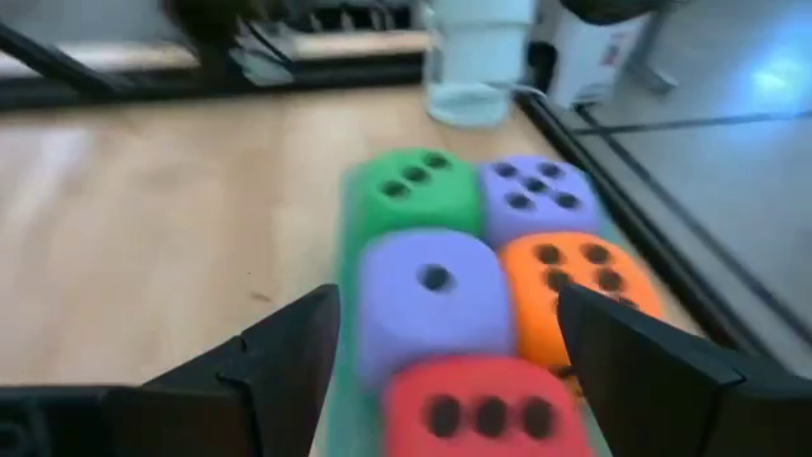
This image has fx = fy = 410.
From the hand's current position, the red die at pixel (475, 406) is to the right.
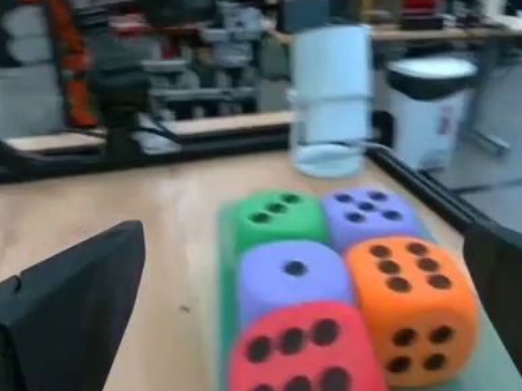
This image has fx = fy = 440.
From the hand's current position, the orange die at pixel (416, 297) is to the right.
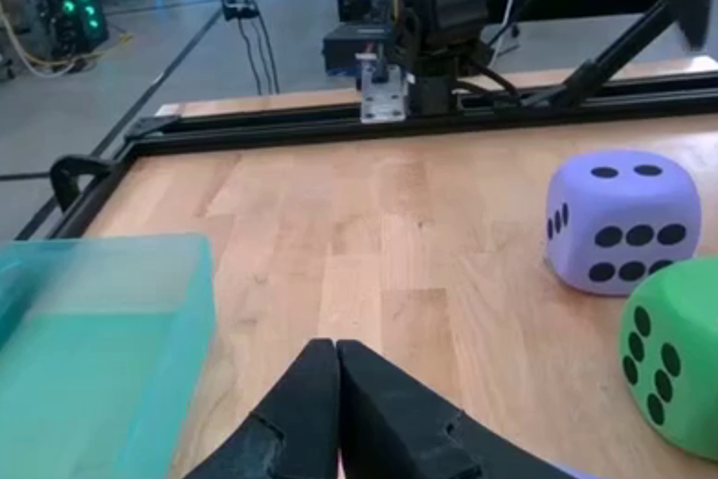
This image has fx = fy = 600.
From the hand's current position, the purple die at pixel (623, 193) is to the right.
